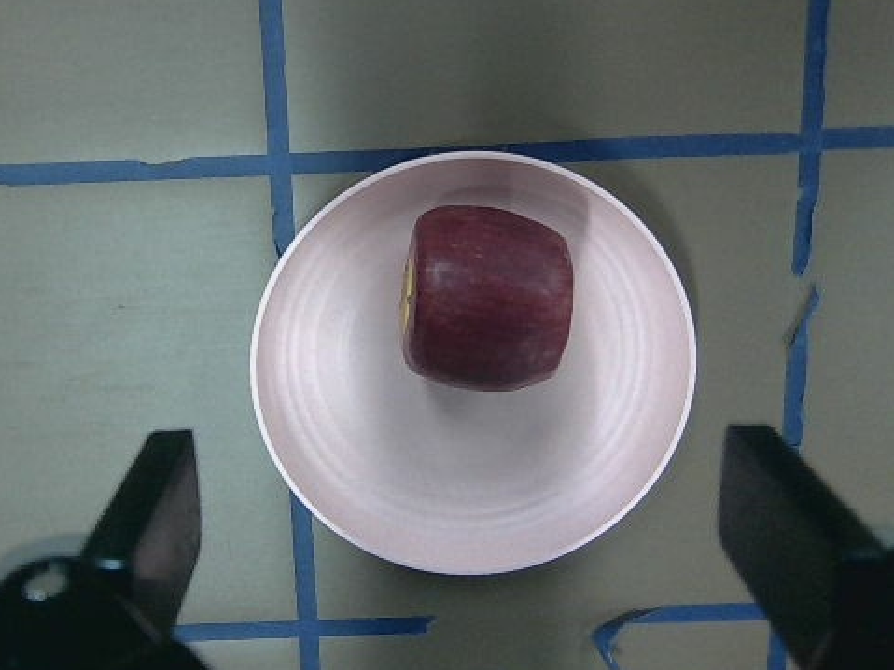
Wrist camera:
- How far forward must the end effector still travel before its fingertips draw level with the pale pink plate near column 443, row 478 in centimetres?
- 24.0 cm along the approach axis.
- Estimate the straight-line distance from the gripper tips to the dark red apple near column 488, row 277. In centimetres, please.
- Distance is 17.2 cm.
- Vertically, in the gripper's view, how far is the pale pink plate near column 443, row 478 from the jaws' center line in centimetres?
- Estimate: 12.7 cm down.
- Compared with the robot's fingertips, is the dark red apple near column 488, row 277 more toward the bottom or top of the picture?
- The dark red apple near column 488, row 277 is closer to the top edge than the robot's fingertips.
